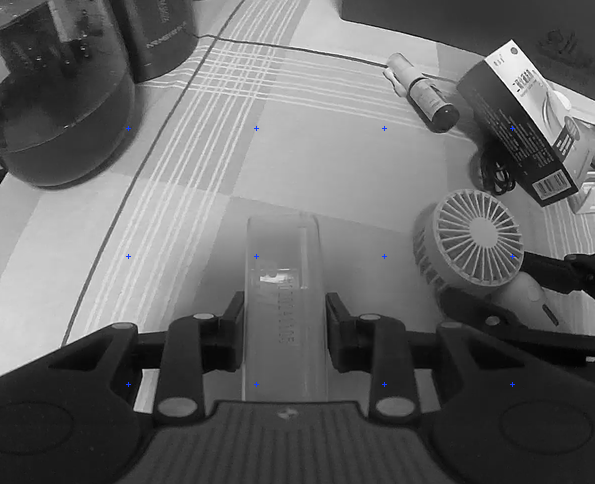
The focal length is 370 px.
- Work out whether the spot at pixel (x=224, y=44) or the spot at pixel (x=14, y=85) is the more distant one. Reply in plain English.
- Depth comparison of the spot at pixel (x=224, y=44) and the spot at pixel (x=14, y=85): the farther is the spot at pixel (x=224, y=44).
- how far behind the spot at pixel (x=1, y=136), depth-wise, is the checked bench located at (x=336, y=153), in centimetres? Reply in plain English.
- The camera's distance to the checked bench located at (x=336, y=153) is greater than its distance to the spot at pixel (x=1, y=136) by 9.1cm.
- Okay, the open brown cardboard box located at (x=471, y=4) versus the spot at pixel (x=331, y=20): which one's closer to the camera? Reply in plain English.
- Comparing the open brown cardboard box located at (x=471, y=4) and the spot at pixel (x=331, y=20), the smaller distance from the camera belongs to the open brown cardboard box located at (x=471, y=4).
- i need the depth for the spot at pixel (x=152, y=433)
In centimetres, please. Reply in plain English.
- The distance between the lens and the spot at pixel (x=152, y=433) is 5.6cm.
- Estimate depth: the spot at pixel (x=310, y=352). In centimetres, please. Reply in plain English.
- The z-distance from the camera to the spot at pixel (x=310, y=352) is 12.5cm.
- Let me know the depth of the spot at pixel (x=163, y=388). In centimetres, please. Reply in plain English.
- The estimated depth of the spot at pixel (x=163, y=388) from the camera is 6.8cm.
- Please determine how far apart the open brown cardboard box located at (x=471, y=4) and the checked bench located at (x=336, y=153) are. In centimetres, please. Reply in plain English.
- distance from the open brown cardboard box located at (x=471, y=4) to the checked bench located at (x=336, y=153) is roughly 21.7cm
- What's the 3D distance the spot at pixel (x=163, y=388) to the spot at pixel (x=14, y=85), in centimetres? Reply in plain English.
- A straight line from the spot at pixel (x=163, y=388) to the spot at pixel (x=14, y=85) would be 19.0cm long.
